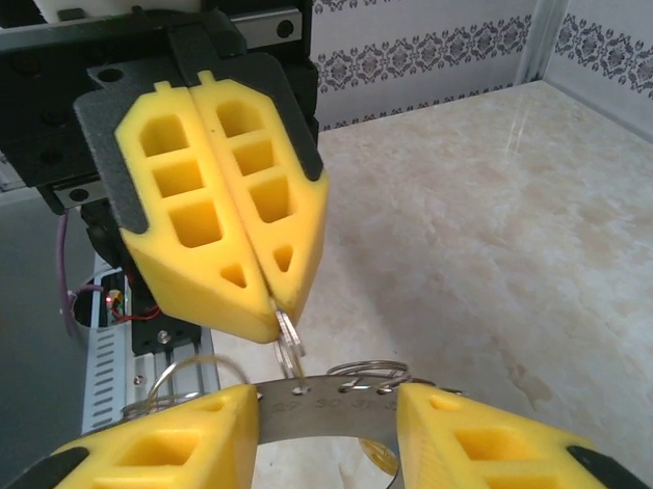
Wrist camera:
- I want to know how far the spot at pixel column 132, row 164 is from the camera. Report lengths in centimetres.
- About 9.2 cm.
- Depth reading at the spot at pixel column 641, row 163? Report lengths in centimetres.
- About 60.0 cm.
- Check whether the distance from the camera to the spot at pixel column 35, row 225 exceeds 100 cm. Answer yes or no.
- No.
